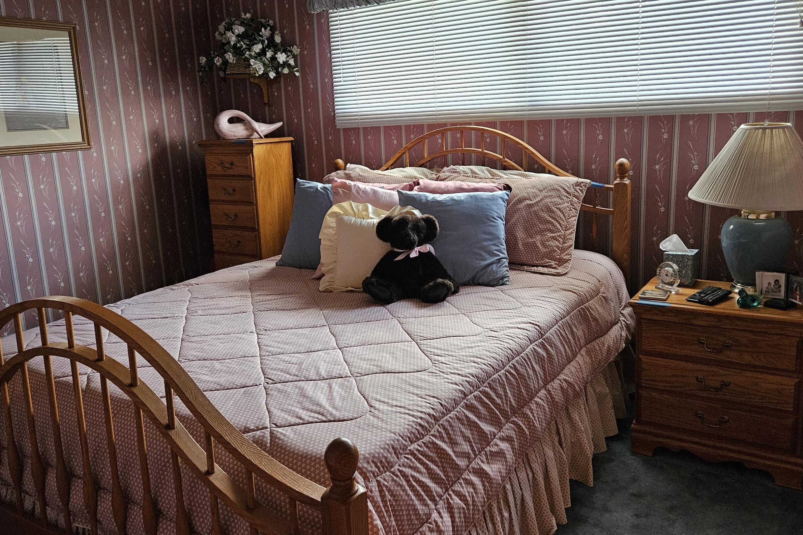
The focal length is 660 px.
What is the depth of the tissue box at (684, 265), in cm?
272.0
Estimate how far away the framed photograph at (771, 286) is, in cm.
239.4
